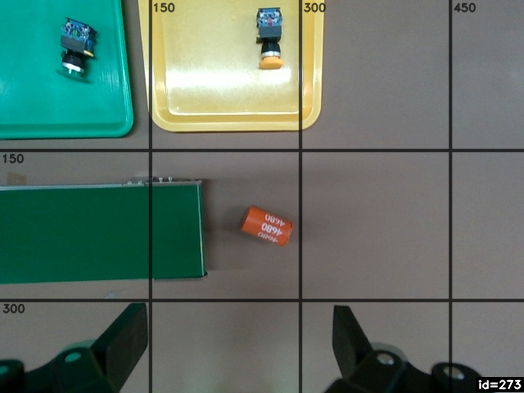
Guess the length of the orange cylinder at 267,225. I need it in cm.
8.1 centimetres end to end.

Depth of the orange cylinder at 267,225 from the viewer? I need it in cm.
Estimated at 52.1 centimetres.

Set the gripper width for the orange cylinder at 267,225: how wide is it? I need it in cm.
Looks like 4.5 centimetres.

